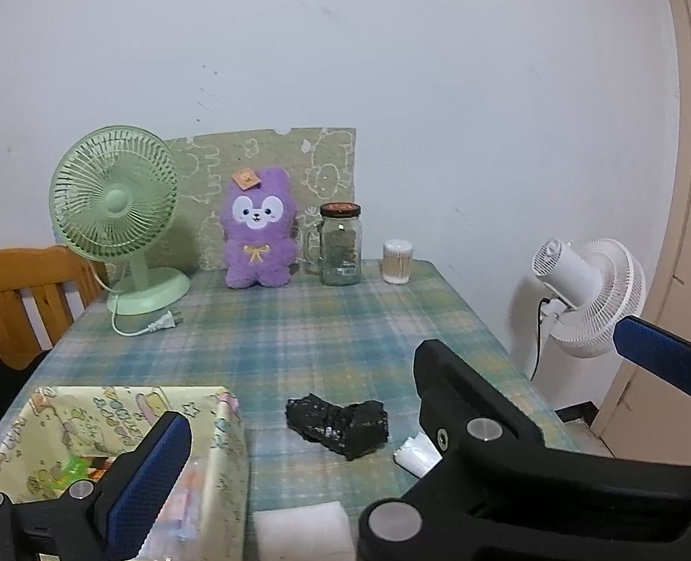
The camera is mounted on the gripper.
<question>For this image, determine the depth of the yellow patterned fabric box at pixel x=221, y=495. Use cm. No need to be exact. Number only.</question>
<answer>17</answer>
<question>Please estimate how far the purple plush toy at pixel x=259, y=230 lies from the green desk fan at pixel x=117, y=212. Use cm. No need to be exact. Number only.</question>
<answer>25</answer>
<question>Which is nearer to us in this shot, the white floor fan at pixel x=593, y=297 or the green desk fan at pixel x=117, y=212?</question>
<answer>green desk fan</answer>
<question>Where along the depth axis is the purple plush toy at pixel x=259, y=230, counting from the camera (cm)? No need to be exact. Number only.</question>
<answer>61</answer>
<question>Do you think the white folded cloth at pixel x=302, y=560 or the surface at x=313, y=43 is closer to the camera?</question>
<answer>white folded cloth at pixel x=302, y=560</answer>
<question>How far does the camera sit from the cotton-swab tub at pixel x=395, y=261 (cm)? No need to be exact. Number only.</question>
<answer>65</answer>
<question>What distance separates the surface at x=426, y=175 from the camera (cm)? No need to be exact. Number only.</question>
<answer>71</answer>
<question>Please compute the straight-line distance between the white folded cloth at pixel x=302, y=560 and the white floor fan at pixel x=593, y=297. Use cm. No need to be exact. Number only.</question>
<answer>75</answer>
